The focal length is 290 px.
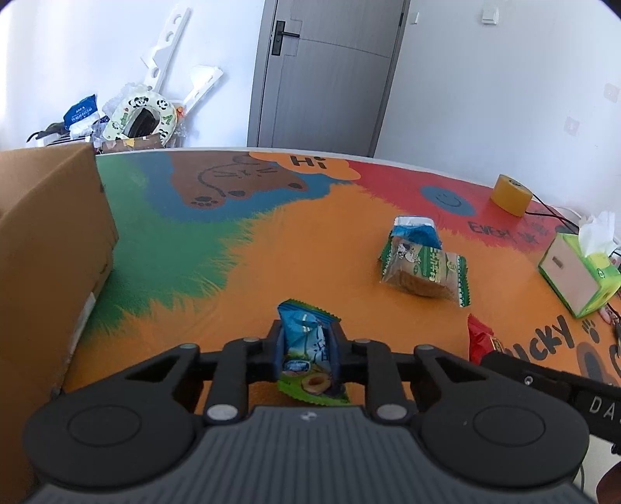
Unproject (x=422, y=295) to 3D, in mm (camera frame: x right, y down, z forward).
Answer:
(92, 29, 217)

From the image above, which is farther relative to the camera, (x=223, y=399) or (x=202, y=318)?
(x=202, y=318)

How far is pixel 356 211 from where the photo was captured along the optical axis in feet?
1.026

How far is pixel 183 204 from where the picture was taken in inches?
10.73

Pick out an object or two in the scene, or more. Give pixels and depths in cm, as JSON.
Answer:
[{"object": "table mat", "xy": [271, 252], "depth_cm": 23.4}, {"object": "green-edged biscuit pack", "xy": [427, 271], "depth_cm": 21.1}, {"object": "blue-and-white packet", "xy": [415, 229], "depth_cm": 24.5}, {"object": "red candy", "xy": [479, 337], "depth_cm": 15.3}, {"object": "blue snack packet", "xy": [310, 351], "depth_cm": 13.1}]

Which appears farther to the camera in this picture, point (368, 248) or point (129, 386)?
point (368, 248)

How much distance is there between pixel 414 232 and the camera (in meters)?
0.246

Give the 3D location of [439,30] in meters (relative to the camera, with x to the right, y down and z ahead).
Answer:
(0.676, -1.171, 1.010)

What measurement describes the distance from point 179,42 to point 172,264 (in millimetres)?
1713

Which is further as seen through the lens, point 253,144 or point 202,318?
point 253,144

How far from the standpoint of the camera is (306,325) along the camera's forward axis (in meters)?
0.138

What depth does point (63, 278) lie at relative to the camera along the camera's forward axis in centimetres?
11.0

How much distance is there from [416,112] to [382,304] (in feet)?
4.950

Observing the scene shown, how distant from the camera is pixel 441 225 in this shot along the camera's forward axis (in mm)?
325

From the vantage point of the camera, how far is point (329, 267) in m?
0.231

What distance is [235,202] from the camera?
11.38 inches

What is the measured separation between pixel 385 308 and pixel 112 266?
20.8 cm

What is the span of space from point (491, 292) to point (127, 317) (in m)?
0.307
